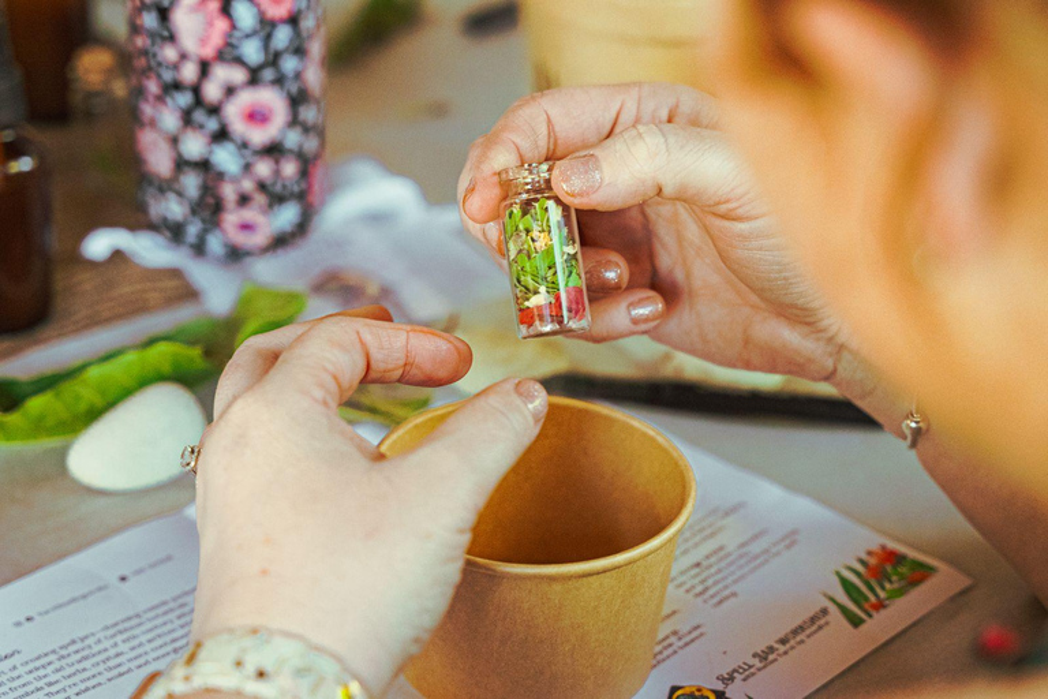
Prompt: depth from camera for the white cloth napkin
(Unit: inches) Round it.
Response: 25 inches

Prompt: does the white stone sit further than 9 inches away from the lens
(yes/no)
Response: yes

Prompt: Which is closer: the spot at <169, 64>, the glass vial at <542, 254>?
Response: the glass vial at <542, 254>

